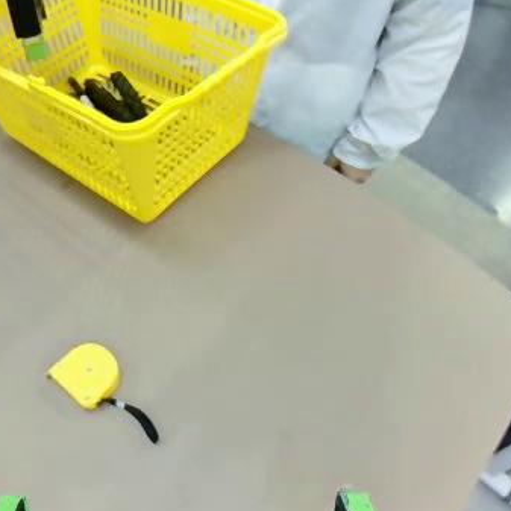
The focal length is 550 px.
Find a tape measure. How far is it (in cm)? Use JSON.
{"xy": [84, 376], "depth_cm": 53.3}
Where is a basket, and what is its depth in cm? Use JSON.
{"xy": [149, 53], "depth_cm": 68.4}
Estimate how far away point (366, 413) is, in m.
0.527
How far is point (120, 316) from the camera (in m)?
0.585
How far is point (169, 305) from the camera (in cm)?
58.9
